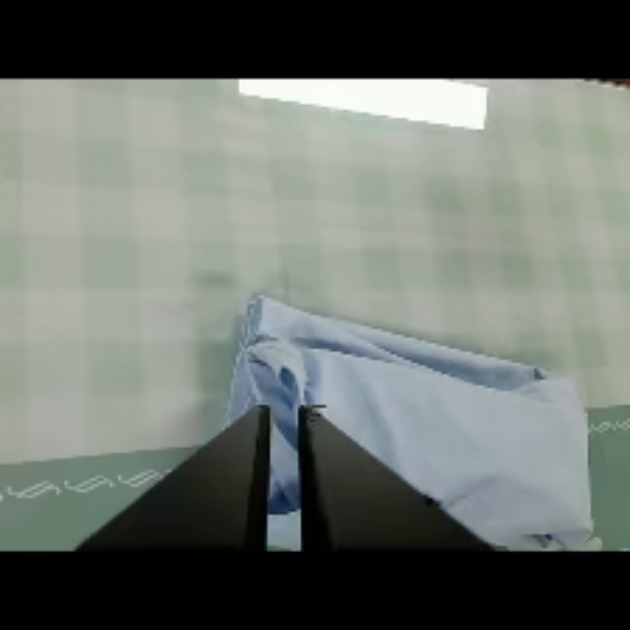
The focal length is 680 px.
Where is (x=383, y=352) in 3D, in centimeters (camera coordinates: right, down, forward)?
(7.5, 2.2, 55.8)

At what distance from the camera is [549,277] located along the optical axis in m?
0.665

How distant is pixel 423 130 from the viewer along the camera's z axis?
0.639 meters

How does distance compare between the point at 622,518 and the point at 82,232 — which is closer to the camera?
the point at 82,232

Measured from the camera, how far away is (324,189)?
57.6 cm

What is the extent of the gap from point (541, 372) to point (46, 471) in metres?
0.439

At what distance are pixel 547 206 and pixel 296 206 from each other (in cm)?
28.5

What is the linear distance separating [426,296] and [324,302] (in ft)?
0.333

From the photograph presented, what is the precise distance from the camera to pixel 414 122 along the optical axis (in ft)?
2.089

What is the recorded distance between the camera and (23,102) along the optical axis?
0.484m

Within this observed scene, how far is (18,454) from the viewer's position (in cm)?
43.0

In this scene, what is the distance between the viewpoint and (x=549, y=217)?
0.684 metres

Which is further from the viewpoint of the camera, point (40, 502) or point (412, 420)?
point (412, 420)

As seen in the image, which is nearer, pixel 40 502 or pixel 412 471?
pixel 40 502

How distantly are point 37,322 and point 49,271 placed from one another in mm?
37

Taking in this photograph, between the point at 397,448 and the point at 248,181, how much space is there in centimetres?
24.5

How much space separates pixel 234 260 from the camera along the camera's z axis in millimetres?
526

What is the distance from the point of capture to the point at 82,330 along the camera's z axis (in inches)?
18.34

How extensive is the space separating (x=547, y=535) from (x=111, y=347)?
15.90 inches

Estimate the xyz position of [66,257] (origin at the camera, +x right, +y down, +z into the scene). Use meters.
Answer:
(-0.159, -0.048, 0.472)

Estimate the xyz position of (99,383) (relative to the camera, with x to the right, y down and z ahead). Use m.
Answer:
(-0.132, 0.040, 0.462)
